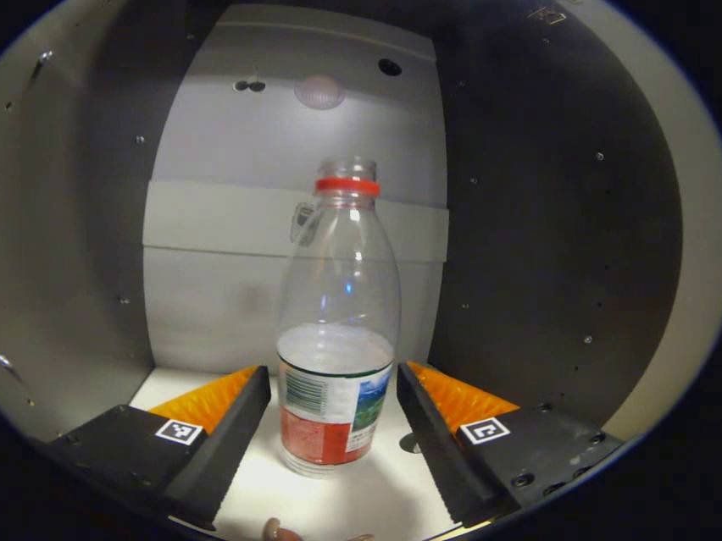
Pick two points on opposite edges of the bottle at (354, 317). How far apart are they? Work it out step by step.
Real size ≈ 5.7 cm
Edges: (279, 311), (399, 322)
Size in the image = √((399 − 279)² + (322 − 311)²) = 121 px
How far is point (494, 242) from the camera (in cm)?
25.0
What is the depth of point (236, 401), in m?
0.098
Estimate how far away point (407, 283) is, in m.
0.319
